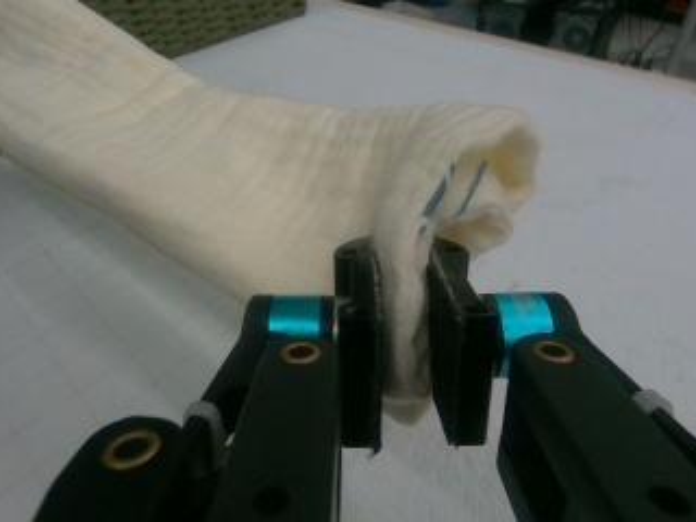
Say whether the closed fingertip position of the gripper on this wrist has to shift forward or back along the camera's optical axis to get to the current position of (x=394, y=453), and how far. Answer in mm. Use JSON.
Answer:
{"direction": "forward", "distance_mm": 51}

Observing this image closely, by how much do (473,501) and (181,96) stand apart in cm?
18.9

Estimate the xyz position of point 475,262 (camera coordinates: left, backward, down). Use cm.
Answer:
(-6.2, -22.9, 0.1)

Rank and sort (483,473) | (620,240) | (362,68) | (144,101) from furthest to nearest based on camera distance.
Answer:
1. (362,68)
2. (620,240)
3. (144,101)
4. (483,473)

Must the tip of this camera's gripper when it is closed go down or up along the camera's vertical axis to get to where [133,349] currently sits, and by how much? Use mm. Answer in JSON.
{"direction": "down", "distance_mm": 31}

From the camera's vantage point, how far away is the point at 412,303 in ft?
0.308

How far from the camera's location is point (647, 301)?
207 mm

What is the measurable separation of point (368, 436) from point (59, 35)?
0.723 feet

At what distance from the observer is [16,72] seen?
204 mm

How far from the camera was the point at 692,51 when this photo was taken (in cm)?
209.0

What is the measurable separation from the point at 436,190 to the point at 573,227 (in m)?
0.171

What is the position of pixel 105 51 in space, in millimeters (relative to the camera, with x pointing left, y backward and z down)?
(107, -207, -93)

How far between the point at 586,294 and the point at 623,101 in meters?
0.211

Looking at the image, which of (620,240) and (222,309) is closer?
(222,309)

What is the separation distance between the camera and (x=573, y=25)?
1514mm

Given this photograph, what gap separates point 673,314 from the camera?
7.96 inches

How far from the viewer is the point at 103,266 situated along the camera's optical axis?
0.238 meters

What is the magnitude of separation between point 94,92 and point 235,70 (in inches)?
9.34

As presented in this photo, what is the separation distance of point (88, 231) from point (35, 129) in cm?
7.9

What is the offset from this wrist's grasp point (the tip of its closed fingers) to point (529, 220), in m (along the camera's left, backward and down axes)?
(-0.088, -0.138, -0.028)

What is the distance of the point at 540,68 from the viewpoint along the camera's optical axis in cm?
39.6

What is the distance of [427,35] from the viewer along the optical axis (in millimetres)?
467

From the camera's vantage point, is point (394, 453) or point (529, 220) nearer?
point (394, 453)

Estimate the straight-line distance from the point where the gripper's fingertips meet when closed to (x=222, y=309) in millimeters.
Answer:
122

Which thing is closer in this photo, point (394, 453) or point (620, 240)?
point (394, 453)

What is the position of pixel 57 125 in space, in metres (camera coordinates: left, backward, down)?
(0.120, -0.193, -0.056)

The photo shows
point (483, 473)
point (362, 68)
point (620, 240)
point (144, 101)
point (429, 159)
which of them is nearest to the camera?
point (429, 159)
